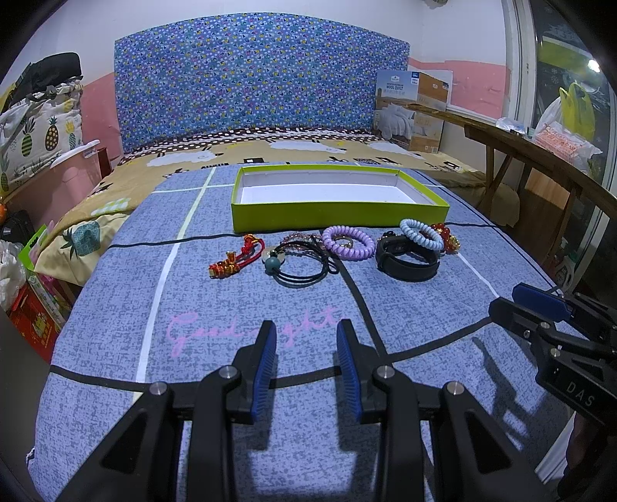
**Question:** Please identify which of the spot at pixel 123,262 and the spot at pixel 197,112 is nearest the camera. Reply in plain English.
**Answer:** From the camera's viewpoint, the closer of the spot at pixel 123,262 and the spot at pixel 197,112 is the spot at pixel 123,262.

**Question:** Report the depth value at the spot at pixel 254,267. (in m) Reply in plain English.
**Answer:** Measured from the camera, the spot at pixel 254,267 is 0.203 meters away.

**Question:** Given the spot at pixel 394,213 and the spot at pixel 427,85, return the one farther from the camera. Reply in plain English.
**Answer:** Of the spot at pixel 394,213 and the spot at pixel 427,85, the one with the larger depth is the spot at pixel 427,85.

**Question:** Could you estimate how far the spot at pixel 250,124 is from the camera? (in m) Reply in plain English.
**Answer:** Looking through the camera, the spot at pixel 250,124 is about 1.240 meters away.

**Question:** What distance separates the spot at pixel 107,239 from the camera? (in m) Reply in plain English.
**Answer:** The estimated depth of the spot at pixel 107,239 from the camera is 0.434 meters.

